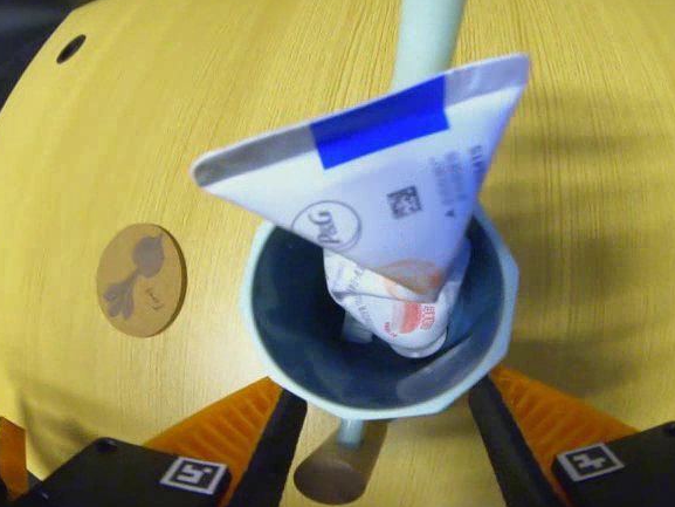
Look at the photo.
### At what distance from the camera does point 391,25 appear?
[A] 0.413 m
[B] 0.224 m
B

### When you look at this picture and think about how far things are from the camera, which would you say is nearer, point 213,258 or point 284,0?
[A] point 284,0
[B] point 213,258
B

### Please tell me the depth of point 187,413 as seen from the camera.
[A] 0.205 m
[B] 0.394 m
A

